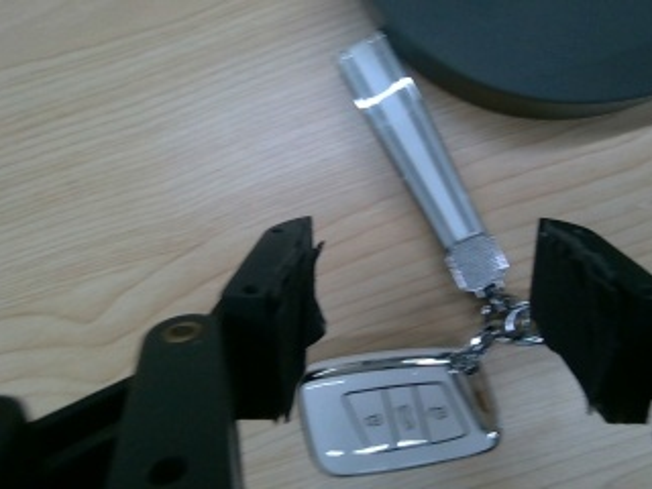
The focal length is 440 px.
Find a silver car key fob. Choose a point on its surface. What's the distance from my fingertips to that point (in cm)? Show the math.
Where the fingertips would meet: pixel (418, 274), depth ≈ 11.4 cm
Silver car key fob: pixel (398, 412), depth ≈ 14.8 cm
Forward = object depth - fingertip depth = 14.8 - 11.4 = 3.4 cm
Right of the fingertips ≈ -0.4 cm
Down from the fingertips ≈ 4.9 cm
Total distance = √(forward² + right² + down²) = √(3.4² + (-0.4)² + 4.9²) = 6.0 cm
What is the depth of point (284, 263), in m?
0.08
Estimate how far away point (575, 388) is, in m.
0.16
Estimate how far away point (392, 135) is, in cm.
13.6
